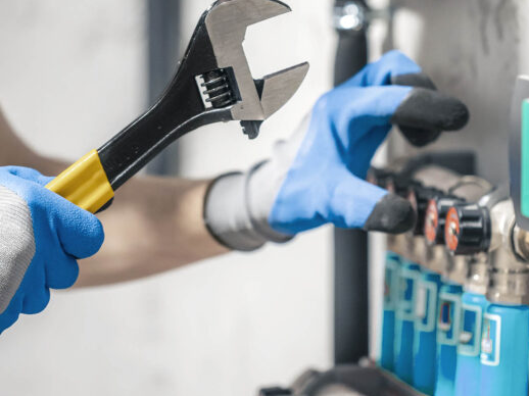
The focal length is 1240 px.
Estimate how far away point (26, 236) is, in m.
0.816
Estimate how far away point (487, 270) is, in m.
0.903
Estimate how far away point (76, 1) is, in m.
1.522
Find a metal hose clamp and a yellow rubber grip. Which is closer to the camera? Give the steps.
Metal hose clamp: at (357, 16), depth ≈ 112.7 cm
Yellow rubber grip: at (84, 183), depth ≈ 85.6 cm
Depths: 85.6 < 112.7
Closer to the camera: yellow rubber grip
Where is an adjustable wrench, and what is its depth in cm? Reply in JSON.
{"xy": [190, 101], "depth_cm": 86.5}
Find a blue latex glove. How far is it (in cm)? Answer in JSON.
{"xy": [334, 161], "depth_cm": 96.9}
